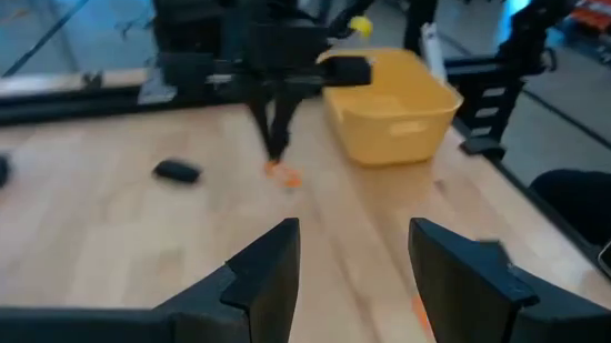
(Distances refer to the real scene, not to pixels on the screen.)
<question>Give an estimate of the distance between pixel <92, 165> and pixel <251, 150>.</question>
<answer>Pixel <92, 165> and pixel <251, 150> sit about 0.193 metres from each other.</answer>
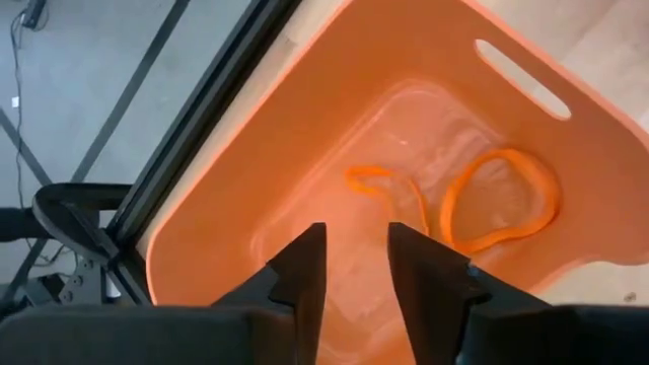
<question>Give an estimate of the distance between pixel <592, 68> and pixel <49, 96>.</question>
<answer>Pixel <592, 68> and pixel <49, 96> sit about 2.343 metres from each other.</answer>
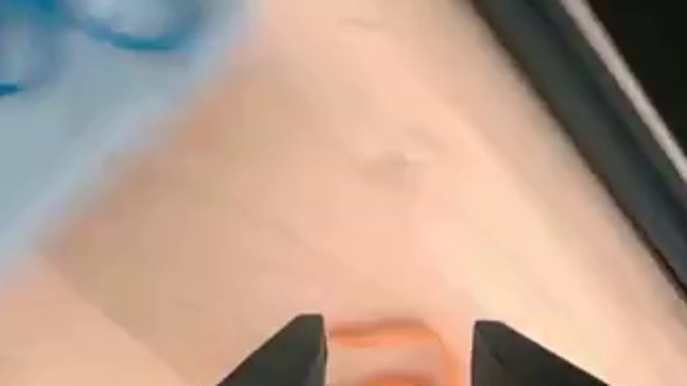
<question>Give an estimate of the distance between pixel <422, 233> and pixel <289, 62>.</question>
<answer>Pixel <422, 233> and pixel <289, 62> sit about 0.075 metres from each other.</answer>
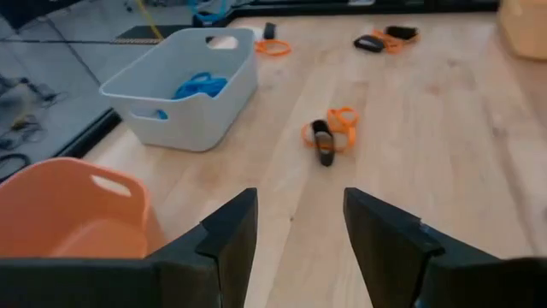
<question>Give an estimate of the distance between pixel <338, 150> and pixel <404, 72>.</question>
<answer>Pixel <338, 150> and pixel <404, 72> sit about 0.202 metres from each other.</answer>
